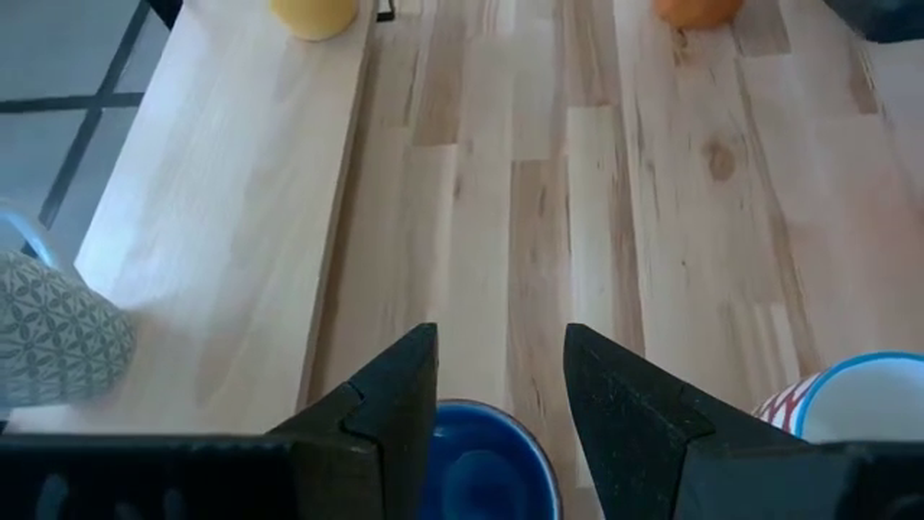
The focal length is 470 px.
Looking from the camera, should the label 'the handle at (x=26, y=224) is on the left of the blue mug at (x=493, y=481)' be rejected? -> no
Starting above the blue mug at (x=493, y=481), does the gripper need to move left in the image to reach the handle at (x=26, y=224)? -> yes
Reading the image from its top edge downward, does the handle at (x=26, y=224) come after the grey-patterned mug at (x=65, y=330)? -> no
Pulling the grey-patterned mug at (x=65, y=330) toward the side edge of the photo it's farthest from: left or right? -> right
